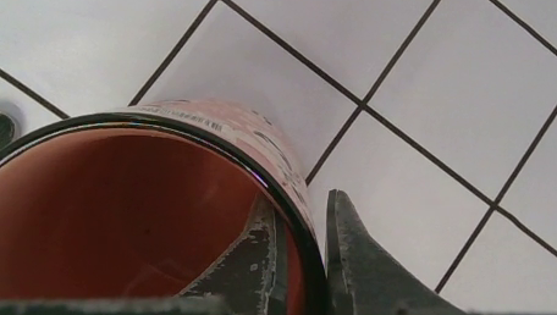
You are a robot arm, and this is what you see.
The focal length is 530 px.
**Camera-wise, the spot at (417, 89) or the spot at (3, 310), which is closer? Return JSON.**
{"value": "spot at (3, 310)"}

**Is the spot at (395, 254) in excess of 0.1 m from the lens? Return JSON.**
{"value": true}

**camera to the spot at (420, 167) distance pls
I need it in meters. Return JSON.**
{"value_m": 0.246}

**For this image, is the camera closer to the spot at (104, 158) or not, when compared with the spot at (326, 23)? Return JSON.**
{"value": true}

